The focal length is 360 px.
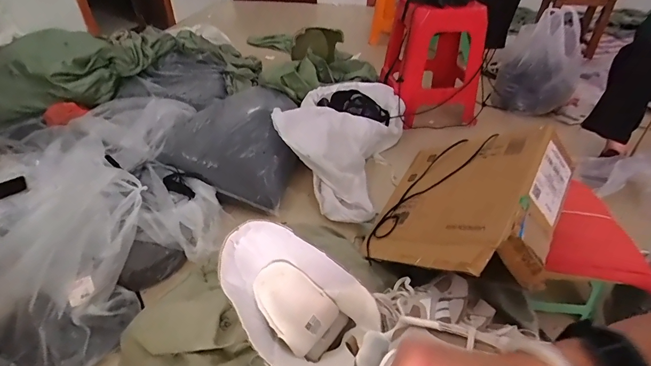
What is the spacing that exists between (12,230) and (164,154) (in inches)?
17.52

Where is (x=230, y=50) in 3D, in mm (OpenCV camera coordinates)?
(-533, -746, 2026)

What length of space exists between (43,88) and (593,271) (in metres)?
1.954

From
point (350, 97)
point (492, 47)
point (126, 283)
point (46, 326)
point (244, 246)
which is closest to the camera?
point (244, 246)

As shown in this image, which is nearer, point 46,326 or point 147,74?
point 46,326

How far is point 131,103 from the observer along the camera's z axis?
4.769ft

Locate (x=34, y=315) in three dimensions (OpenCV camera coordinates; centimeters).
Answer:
(-59.4, 27.1, 73.6)

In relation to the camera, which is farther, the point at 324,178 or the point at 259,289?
the point at 324,178

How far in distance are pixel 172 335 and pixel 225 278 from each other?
10.41 inches

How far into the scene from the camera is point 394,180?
1.379 m

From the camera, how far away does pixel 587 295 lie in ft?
2.799

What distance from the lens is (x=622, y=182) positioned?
3.790ft

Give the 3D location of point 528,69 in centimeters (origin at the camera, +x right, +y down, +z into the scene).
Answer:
(98.2, -54.9, 174.2)

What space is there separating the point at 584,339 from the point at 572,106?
1785 mm

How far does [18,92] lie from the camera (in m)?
1.501

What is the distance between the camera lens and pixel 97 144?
1185 millimetres

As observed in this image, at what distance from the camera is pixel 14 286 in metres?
0.826

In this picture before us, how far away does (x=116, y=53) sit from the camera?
1.592 meters

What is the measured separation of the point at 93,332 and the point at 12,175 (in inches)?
21.95

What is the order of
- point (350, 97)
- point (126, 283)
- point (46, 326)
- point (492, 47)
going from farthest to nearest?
point (492, 47), point (350, 97), point (126, 283), point (46, 326)

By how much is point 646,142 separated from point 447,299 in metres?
1.358

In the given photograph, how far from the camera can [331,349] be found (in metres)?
0.573

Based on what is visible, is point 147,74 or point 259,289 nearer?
point 259,289
